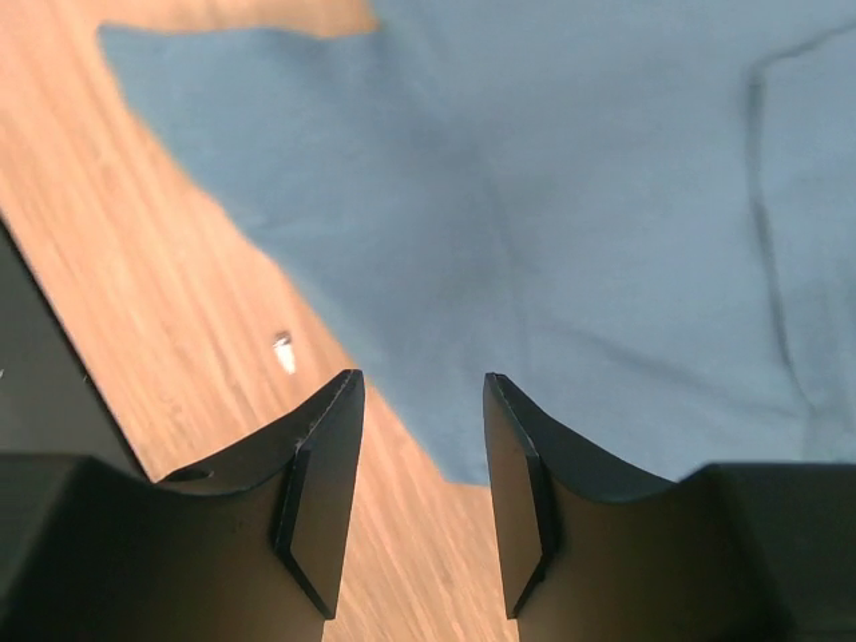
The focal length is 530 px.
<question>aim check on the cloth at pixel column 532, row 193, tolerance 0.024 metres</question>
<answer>nope</answer>
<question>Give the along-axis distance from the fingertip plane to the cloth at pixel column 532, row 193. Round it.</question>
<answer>0.12 metres</answer>
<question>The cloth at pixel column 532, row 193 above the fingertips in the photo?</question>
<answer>yep</answer>
